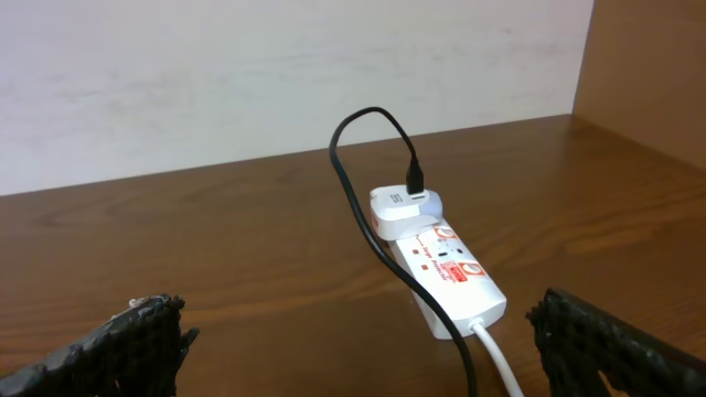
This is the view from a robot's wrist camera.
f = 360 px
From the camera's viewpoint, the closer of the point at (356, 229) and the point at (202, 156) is the point at (356, 229).
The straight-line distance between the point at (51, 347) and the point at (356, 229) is 29.8 cm.
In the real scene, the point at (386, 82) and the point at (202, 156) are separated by 32.7 cm, point to point.
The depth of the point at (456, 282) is 29.5 cm.
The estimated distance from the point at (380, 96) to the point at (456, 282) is 38.6 cm.
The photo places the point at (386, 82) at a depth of 58.7 cm.
